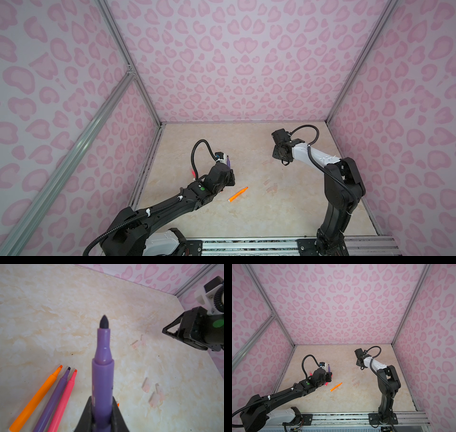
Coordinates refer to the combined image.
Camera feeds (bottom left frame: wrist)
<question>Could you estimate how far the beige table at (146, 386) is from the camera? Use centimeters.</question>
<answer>approximately 28.7 centimeters</answer>
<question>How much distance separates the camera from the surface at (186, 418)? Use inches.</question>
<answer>approximately 12.3 inches</answer>
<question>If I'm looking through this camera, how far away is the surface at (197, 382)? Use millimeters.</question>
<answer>approximately 406 millimeters</answer>
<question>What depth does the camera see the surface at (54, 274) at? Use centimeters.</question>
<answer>approximately 29.5 centimeters</answer>
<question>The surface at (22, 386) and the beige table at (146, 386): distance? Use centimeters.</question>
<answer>approximately 29.9 centimeters</answer>
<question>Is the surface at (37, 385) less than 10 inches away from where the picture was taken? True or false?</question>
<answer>true</answer>
